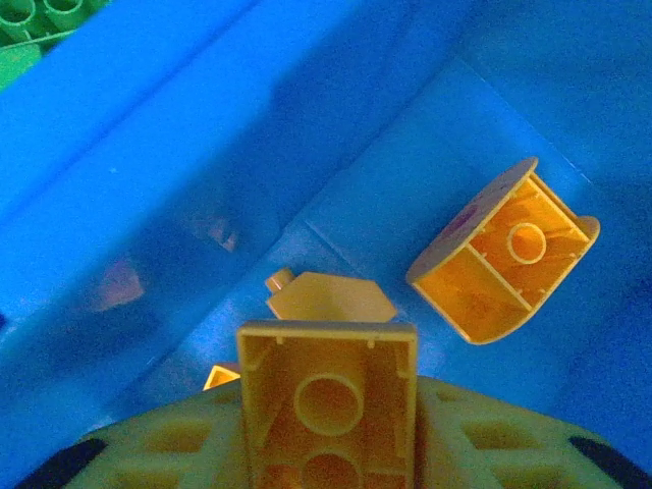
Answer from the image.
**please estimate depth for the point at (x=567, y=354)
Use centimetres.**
16.6

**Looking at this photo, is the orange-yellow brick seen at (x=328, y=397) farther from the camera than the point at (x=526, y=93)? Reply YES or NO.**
NO

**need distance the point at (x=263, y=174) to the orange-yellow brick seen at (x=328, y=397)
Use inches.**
1.8

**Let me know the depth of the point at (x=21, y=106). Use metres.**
0.048

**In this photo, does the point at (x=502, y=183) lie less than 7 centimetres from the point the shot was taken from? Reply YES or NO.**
NO

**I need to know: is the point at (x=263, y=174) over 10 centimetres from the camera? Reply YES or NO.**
NO

